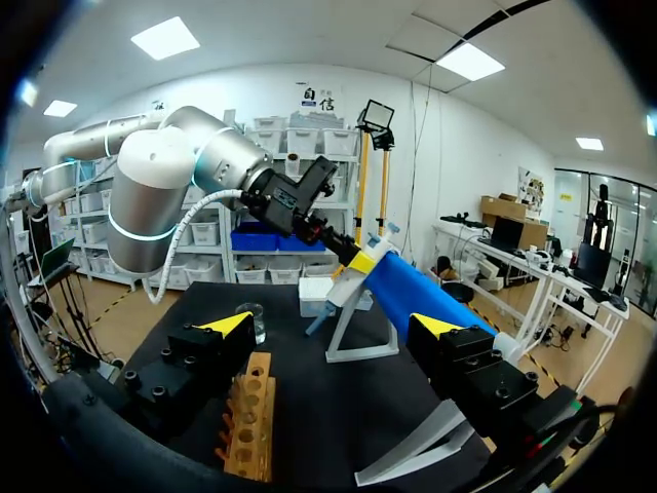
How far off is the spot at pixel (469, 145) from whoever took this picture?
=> Its depth is about 2.47 metres.
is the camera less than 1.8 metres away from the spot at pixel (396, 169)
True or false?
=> False.
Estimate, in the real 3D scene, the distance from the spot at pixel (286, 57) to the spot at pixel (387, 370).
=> About 2.76 metres, straight-line.
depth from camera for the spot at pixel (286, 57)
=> About 1.73 metres.
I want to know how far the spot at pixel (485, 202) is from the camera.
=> Depth: 2.52 metres.
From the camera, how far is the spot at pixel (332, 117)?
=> About 2.13 metres from the camera.
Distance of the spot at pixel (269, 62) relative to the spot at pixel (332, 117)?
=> It's about 1.08 metres.
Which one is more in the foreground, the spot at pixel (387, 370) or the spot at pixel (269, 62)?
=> The spot at pixel (387, 370), it seems.
